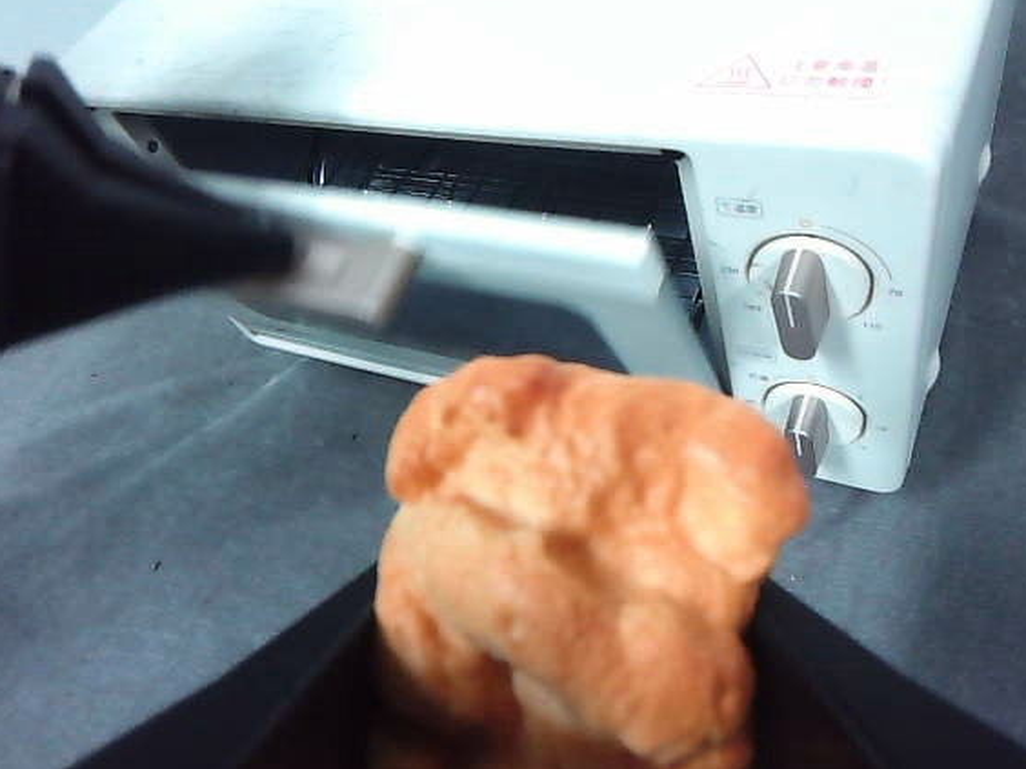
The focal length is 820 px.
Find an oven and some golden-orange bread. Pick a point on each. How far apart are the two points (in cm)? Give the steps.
Oven: at (561, 42), depth ≈ 25.9 cm
Golden-orange bread: at (588, 549), depth ≈ 9.5 cm
Gap in the image plane ≈ 12.7 cm
Depth gap = 25.9 − 9.5 = 16.4 cm
Straight-line distance = √(gap in the image plane² + depth gap²) = √(12.7² + 16.4²) = 20.7 cm
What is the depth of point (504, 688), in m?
0.09
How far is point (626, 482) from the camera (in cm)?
9.8
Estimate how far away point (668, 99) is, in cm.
22.8
